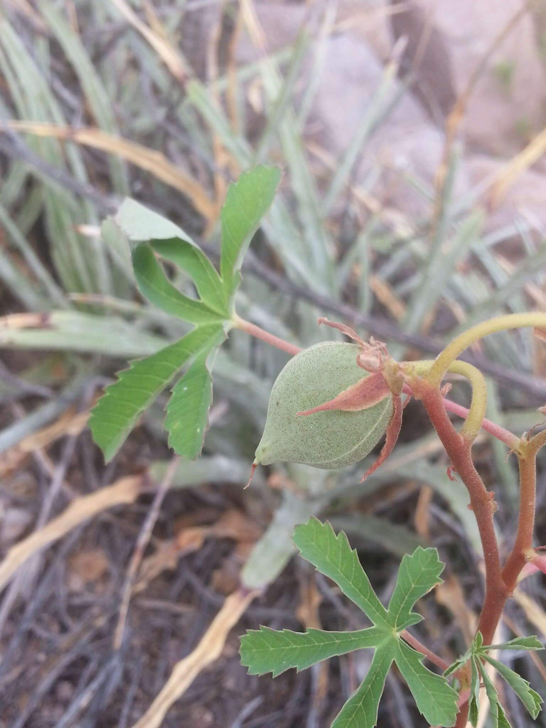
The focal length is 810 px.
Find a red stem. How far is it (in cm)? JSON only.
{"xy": [477, 504], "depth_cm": 14.9}
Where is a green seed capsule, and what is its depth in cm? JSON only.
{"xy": [323, 426], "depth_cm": 14.6}
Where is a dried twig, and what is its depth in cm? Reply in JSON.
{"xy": [141, 549], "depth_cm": 29.8}
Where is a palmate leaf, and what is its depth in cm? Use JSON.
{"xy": [186, 309], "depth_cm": 18.9}
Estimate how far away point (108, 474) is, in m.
0.371
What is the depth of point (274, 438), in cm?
15.2
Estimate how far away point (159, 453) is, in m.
0.390
